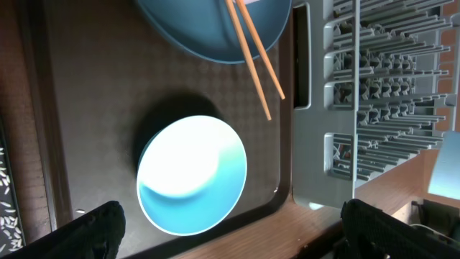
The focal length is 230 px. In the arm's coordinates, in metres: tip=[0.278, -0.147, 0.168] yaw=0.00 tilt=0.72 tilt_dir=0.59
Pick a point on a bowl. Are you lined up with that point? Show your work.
Bowl: pixel (192, 169)
Going straight down, the gripper lands at: (141, 158)
Gap right in the picture ~ 0.069 m
Gap up in the picture ~ -0.027 m
Picture right, in the arm's axes = (cos(yaw), sin(yaw)) = (cos(0.00), sin(0.00)) = (1.000, 0.000)
Picture up, in the arm's axes = (-sin(yaw), cos(yaw)) = (0.000, 1.000)
Move = gap right * picture right + gap up * picture up = 0.069 * (1.000, 0.000) + (-0.027) * (0.000, 1.000) = (0.069, -0.027) m
Target = tip + move = (0.278, -0.147) + (0.069, -0.027) = (0.347, -0.174) m
Length of the move = sqrt(0.069**2 + (-0.027)**2) = 0.074 m
Lined up (within 0.02 m)? 0.074 >= 0.02, so no
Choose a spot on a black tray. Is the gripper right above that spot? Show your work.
Black tray: pixel (108, 70)
Going straight down, the gripper lands at: (141, 158)
Gap right in the picture ~ -0.017 m
Gap up in the picture ~ 0.078 m
Picture right, in the arm's axes = (cos(yaw), sin(yaw)) = (cos(0.00), sin(0.00)) = (1.000, 0.000)
Picture up, in the arm's axes = (-sin(yaw), cos(yaw)) = (0.000, 1.000)
Move = gap right * picture right + gap up * picture up = -0.017 * (1.000, 0.000) + 0.078 * (0.000, 1.000) = (-0.017, 0.078) m
Target = tip + move = (0.278, -0.147) + (-0.017, 0.078) = (0.261, -0.069) m
Length of the move = sqrt((-0.017)**2 + 0.078**2) = 0.080 m
Lined up (within 0.02 m)? 0.080 >= 0.02, so no
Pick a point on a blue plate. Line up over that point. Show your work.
Blue plate: pixel (192, 21)
Going straight down, the gripper lands at: (141, 158)
Gap right in the picture ~ 0.069 m
Gap up in the picture ~ 0.140 m
Picture right, in the arm's axes = (cos(yaw), sin(yaw)) = (cos(0.00), sin(0.00)) = (1.000, 0.000)
Picture up, in the arm's axes = (-sin(yaw), cos(yaw)) = (0.000, 1.000)
Move = gap right * picture right + gap up * picture up = 0.069 * (1.000, 0.000) + 0.140 * (0.000, 1.000) = (0.069, 0.140) m
Target = tip + move = (0.278, -0.147) + (0.069, 0.140) = (0.347, -0.007) m
Length of the move = sqrt(0.069**2 + 0.140**2) = 0.156 m
Already lined up (within 0.02 m)? 0.156 >= 0.02, so no
